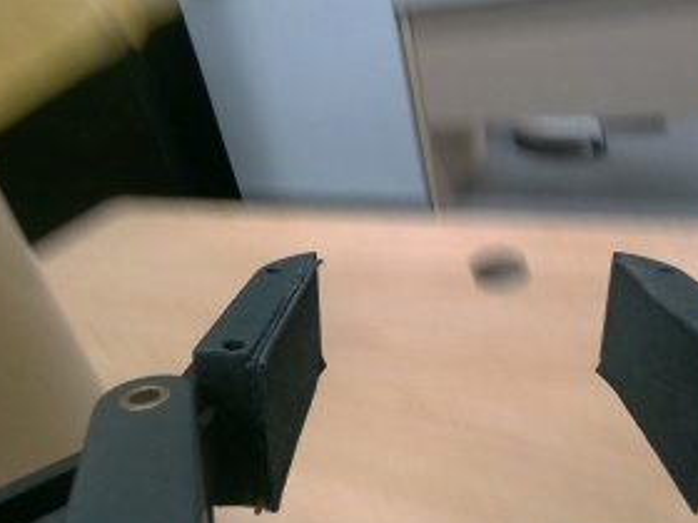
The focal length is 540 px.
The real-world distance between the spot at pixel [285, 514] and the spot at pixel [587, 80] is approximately 52.5 inches.
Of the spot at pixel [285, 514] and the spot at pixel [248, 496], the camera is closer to the spot at pixel [248, 496].
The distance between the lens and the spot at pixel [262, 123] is 72.8 inches.
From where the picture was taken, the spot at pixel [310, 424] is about 14.0 inches away.
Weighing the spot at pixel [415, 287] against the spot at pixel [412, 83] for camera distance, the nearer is the spot at pixel [415, 287].
